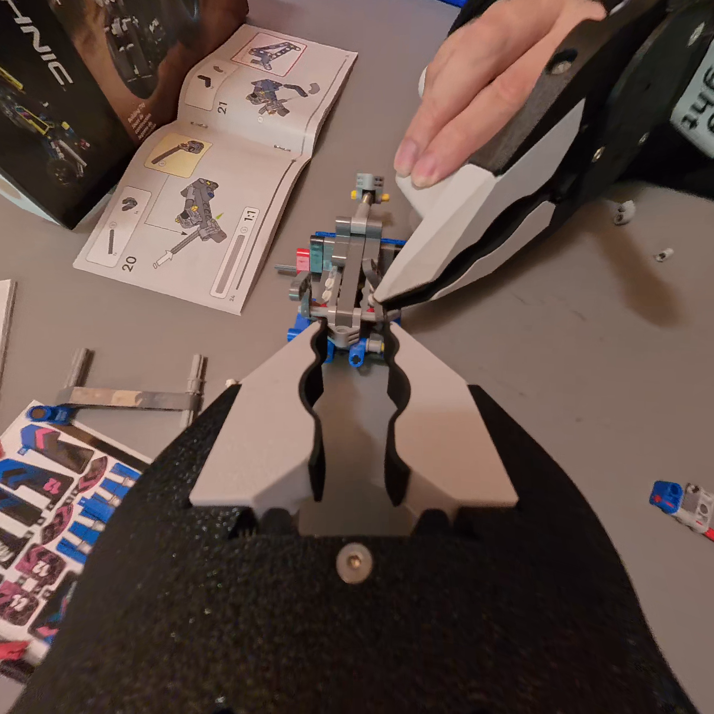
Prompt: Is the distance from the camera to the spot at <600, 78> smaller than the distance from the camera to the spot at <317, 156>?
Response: Yep.

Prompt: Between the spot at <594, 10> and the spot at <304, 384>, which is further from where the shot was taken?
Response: The spot at <594, 10>.

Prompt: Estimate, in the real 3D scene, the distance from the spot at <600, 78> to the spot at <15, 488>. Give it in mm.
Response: 293 millimetres.

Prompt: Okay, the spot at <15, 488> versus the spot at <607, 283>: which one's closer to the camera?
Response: The spot at <15, 488>.

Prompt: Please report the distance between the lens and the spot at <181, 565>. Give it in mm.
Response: 53 millimetres.

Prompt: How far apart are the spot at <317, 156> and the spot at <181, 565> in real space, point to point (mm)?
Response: 254 millimetres.

